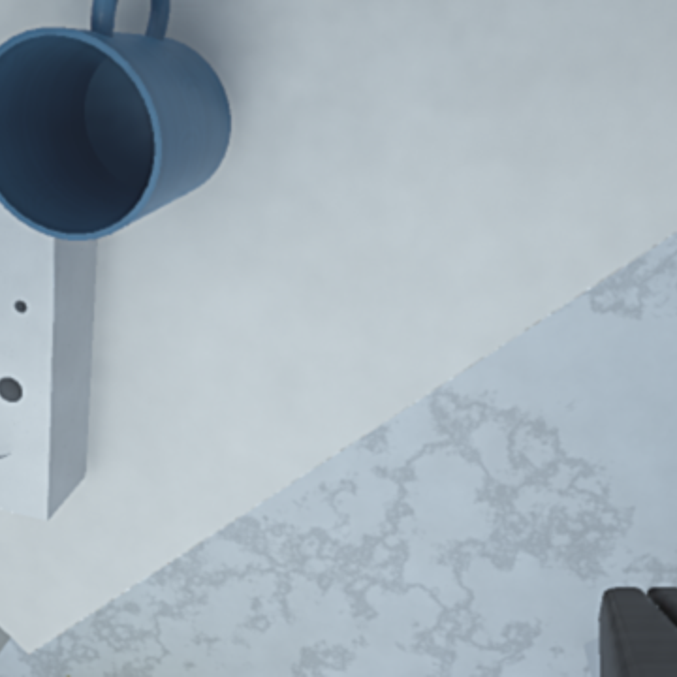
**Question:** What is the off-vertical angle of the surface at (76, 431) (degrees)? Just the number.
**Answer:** 0

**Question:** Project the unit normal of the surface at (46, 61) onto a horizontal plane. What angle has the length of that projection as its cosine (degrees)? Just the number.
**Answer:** 0

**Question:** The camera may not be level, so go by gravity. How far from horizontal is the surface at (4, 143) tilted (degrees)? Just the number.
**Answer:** 90

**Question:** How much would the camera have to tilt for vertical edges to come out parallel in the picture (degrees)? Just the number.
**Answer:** 68

